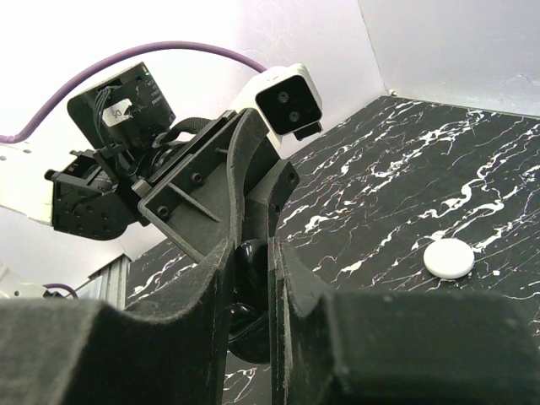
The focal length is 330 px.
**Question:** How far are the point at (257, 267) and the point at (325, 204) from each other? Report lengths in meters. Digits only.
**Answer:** 0.432

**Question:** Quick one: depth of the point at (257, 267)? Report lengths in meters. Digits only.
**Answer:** 0.145

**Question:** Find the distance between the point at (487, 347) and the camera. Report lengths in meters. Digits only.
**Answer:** 0.030

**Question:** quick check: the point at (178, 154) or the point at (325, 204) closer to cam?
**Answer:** point at (178, 154)

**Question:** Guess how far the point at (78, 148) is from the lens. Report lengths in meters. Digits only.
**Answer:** 0.642

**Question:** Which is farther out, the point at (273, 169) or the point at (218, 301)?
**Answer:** point at (273, 169)

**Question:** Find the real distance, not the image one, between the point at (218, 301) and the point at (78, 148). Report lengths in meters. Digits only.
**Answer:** 0.686

